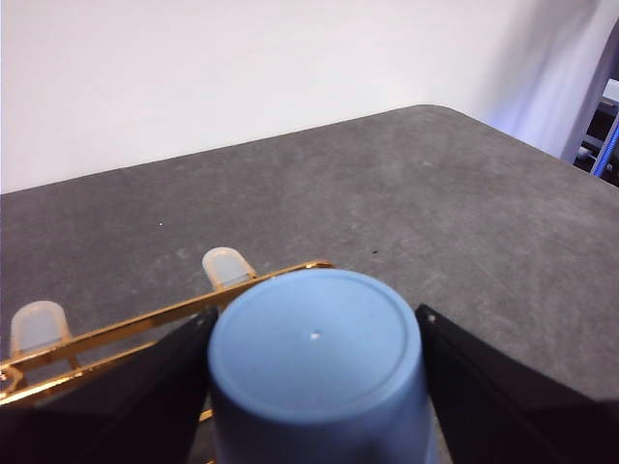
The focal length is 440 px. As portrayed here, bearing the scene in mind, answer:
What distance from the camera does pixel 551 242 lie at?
491mm

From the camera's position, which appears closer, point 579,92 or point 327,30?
point 327,30

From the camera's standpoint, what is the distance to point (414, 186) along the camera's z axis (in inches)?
22.51

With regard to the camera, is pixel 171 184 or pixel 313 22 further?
pixel 313 22

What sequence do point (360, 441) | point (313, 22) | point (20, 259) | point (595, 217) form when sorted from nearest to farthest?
point (360, 441)
point (20, 259)
point (595, 217)
point (313, 22)

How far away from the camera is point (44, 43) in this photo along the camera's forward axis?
1.474 ft

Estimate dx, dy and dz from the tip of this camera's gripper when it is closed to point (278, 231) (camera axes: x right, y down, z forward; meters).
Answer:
(-0.042, -0.028, 0.343)

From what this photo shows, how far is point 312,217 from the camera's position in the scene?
50.1cm

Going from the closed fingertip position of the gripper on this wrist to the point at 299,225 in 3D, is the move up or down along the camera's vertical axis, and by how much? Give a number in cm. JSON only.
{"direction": "up", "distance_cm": 3.4}

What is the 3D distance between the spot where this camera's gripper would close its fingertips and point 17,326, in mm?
120

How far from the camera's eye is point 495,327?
386mm

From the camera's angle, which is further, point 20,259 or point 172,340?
point 20,259

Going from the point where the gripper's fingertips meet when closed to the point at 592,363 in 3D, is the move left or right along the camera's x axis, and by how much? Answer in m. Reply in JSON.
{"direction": "right", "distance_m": 0.224}

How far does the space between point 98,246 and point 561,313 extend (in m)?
0.450

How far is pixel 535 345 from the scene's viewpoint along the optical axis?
14.59 inches

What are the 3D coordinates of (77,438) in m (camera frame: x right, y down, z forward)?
(-0.036, 0.031, 0.067)

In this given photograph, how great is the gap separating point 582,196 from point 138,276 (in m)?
0.544

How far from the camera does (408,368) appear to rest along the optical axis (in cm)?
10.1

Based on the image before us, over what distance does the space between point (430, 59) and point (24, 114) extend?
61.2 cm

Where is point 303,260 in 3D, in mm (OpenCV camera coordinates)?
(-14, 28, 442)

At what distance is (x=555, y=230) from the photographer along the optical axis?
1.669ft

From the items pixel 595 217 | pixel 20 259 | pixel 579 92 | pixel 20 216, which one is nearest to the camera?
pixel 20 259

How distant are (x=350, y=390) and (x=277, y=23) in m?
0.572

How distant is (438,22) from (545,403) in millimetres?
766

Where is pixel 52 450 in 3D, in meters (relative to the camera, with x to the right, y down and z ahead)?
(-0.037, 0.031, 0.062)

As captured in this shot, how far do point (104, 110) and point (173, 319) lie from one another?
1.416ft

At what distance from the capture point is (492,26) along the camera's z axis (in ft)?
2.632
